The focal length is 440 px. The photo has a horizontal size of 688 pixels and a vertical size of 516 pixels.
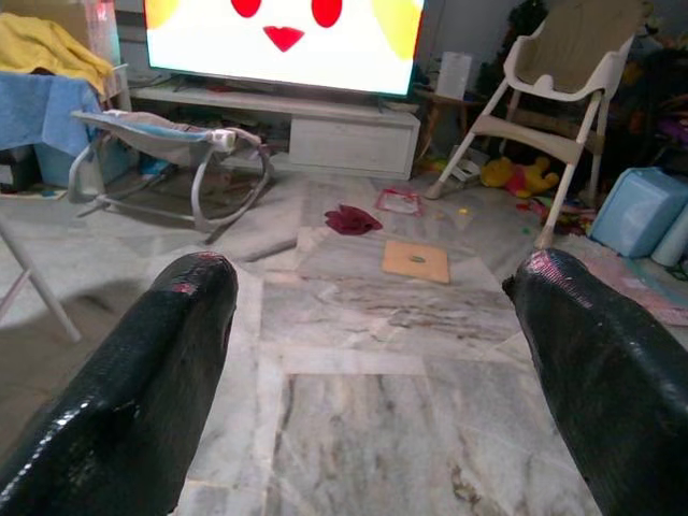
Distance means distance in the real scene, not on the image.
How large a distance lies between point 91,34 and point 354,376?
135.6 cm

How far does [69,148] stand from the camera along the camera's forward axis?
131.3 cm

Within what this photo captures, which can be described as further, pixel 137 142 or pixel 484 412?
pixel 137 142

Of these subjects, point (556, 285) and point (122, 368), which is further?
point (556, 285)

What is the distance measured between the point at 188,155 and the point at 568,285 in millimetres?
1317

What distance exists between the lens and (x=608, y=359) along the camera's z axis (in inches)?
2.64

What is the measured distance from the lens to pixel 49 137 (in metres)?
1.305

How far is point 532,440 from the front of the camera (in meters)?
0.861

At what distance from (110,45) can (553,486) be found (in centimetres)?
181.4

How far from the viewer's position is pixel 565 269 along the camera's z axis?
0.279 ft

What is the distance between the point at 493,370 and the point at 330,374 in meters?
0.386

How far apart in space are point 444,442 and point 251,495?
368 mm

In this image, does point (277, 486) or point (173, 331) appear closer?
point (173, 331)

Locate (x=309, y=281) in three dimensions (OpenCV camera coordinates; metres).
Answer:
(-0.101, 0.076, 1.243)

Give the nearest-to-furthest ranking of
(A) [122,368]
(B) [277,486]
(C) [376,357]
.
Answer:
(A) [122,368] < (B) [277,486] < (C) [376,357]

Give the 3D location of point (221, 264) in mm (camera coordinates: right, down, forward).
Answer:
(-26, 2, 92)

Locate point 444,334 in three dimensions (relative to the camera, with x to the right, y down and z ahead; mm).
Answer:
(254, 205, 1108)

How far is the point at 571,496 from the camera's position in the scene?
0.771m

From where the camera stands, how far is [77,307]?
1.027 metres

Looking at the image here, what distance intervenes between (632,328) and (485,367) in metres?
1.031

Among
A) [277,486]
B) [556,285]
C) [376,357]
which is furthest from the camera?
[376,357]

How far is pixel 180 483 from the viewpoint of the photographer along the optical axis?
0.271 feet

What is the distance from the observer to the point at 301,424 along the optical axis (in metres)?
0.831
